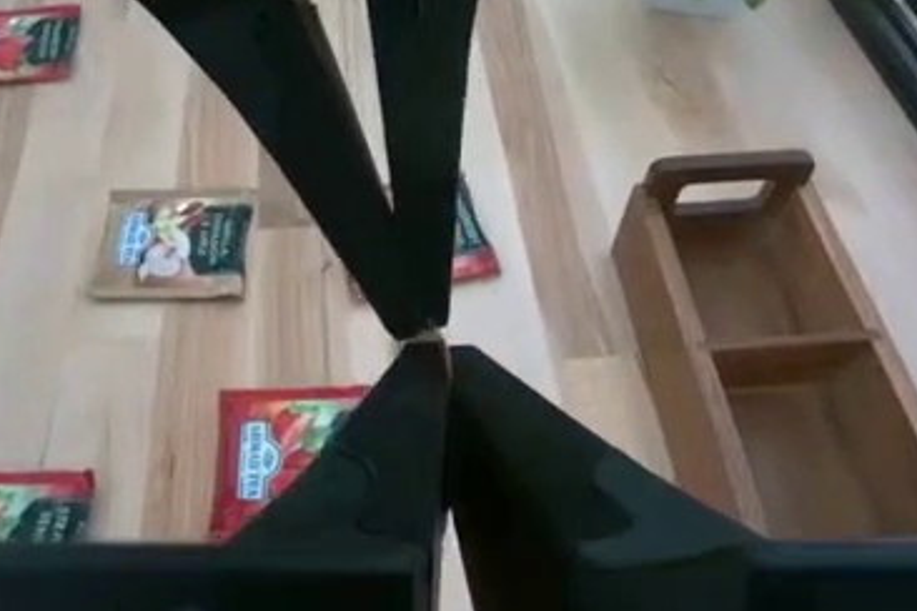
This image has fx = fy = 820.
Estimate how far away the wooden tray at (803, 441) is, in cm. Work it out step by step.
Real size ≈ 8.9 cm
Opposite edges: (657, 404), (878, 321)
Size in pixels = √((878 − 657)² + (404 − 321)²) = 236 px
Depth = focal length × real size / size in pixels = 820 × 8.9 / 236 = 30.9 cm
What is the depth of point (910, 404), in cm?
29.2
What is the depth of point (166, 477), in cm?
33.3
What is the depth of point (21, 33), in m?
0.506
